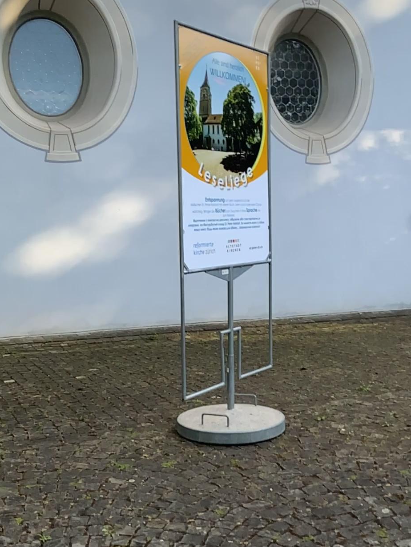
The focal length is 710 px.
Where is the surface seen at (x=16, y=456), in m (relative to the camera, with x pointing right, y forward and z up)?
(-0.97, 3.68, -0.94)

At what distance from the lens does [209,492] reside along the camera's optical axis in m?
3.20

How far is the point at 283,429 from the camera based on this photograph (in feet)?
13.3

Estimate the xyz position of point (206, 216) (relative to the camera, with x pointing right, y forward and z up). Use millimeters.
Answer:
(7, 3975, 322)

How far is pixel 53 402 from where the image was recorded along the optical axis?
475 cm

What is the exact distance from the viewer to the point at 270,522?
2874 mm

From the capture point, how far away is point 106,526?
2.86 meters

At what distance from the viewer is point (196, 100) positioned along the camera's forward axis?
3886 millimetres

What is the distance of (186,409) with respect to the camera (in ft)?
14.4

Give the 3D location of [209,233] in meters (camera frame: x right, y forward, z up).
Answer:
(0.03, 4.01, 0.23)

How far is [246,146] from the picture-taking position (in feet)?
14.2

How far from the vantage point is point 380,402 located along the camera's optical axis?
15.0 ft
